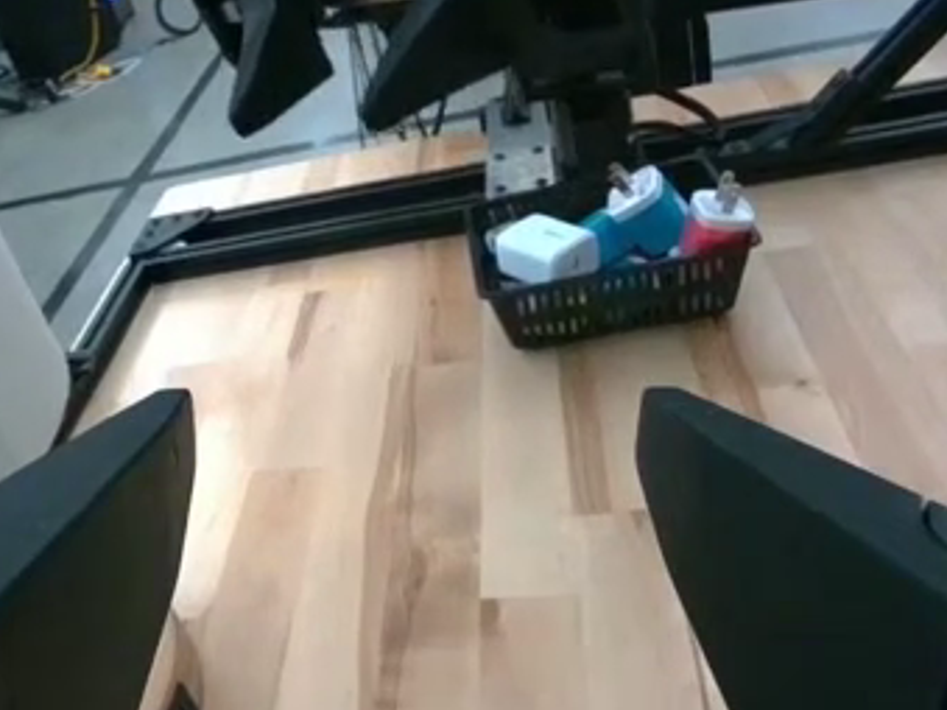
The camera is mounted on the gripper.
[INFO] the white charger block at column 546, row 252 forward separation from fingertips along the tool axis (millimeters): 380
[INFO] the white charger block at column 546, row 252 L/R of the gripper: right
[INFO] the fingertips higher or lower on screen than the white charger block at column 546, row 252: lower
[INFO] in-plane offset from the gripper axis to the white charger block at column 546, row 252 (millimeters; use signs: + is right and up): 103, -112
